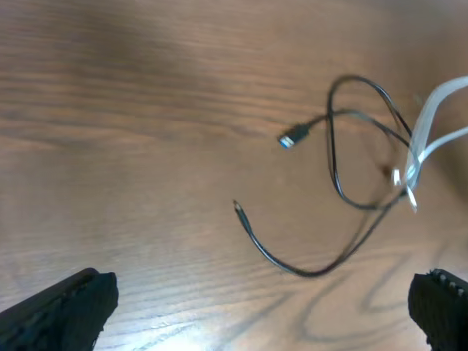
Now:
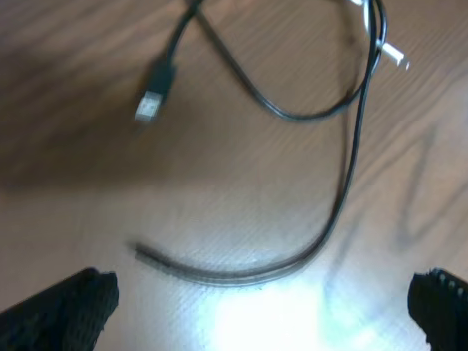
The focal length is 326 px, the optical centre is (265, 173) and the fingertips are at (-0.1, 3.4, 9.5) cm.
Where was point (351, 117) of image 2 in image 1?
[372, 218]
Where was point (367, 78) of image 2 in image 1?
[393, 203]
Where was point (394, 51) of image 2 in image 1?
[413, 199]
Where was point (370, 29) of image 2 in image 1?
[409, 179]
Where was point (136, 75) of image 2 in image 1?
[287, 126]
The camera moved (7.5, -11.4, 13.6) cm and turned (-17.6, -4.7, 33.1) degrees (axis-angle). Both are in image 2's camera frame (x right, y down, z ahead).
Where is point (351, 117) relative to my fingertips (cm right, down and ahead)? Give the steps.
Match in image 1: (372, 218)
Lens distortion: small
Without the rotation = (372, 218) rotated by (17.6, 4.7, -33.1) degrees = (384, 44)
Shift in y = 44 − 117 = -73 px
Pixels from centre = 44 − 173 = -129 px
Depth = (focal length × move down − pixels from centre × move ahead) / shift = (326 × (-11.4) − (-129) × 13.6) / (-73) = (-3716.4 − (-1754.4)) / (-73) = -1962 / (-73) = 26.9 cm
Right of the camera = (x − centre x) × depth / focal length = (351 − 265) × 26.9 / 326 = 7.1 cm
Down from the camera = (y − centre y) × depth / focal length = (117 − 173) × 26.9 / 326 = -4.6 cm
From the fingertips = (right, down, depth) − fingertips = (7.1, -4.6, 26.9) − (-0.1, 3.4, 9.5) = (7.2, -8.0, 17.4) cm
Between the fingers? no
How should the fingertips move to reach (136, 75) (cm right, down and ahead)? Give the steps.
Match in image 1: (287, 126)
Lens distortion: small
Without the rotation = (287, 126) rotated by (17.6, 4.7, -33.1) degrees = (253, 8)
Shift in x = 253 − 136 = 117 px
Pixels from centre = 253 − 265 = -12 px
Depth = (focal length × move right − pixels from centre × move ahead) / shift = (326 × 7.5 − (-12) × 13.6) / 117 = (2445 − (-163.2)) / 117 = 2608.2 / 117 = 22.3 cm
Right of the camera = (x − centre x) × depth / focal length = (136 − 265) × 22.3 / 326 = -8.8 cm
Down from the camera = (y − centre y) × depth / focal length = (75 − 173) × 22.3 / 326 = -6.7 cm
From the fingertips = (right, down, depth) − fingertips = (-8.8, -6.7, 22.3) − (-0.1, 3.4, 9.5) = (-8.7, -10.1, 12.8) cm
Between the fingers? no
